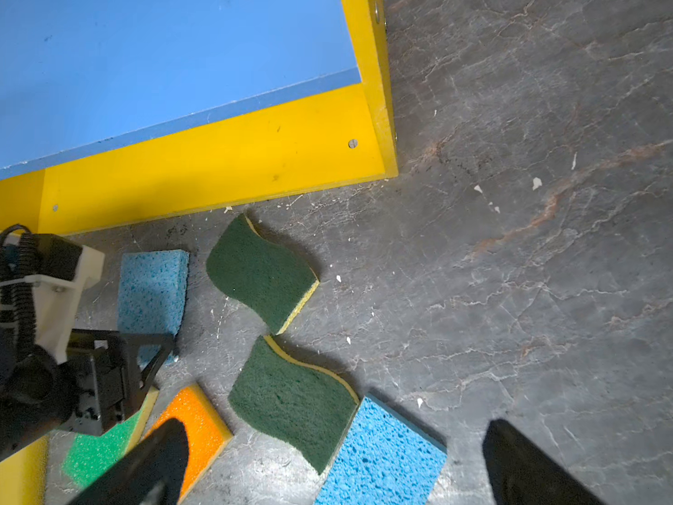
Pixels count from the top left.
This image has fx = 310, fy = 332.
<question>If the robot must leave behind whichever item appears nearer the bottom of the photo, which of the green sponge @ (257, 271) or the light blue sponge @ (390, 461) does it take?</question>
<answer>the green sponge</answer>
<question>Scanning the photo from its right edge to its left, does the centre come before or after the orange sponge @ (190, 408)?</question>
<answer>before</answer>
<question>Counting pixel columns from the left edge, does the blue board @ (59, 73) come before the middle column?</question>
<answer>yes</answer>
<question>When the orange sponge @ (190, 408) and the light blue sponge @ (390, 461) are slid together sideways, which edge of the orange sponge @ (190, 408) makes contact, right or left?</question>
<answer>right</answer>
<question>After spinning the image a full circle, would the blue board @ (59, 73) lie right or left of centre?</question>
<answer>left</answer>
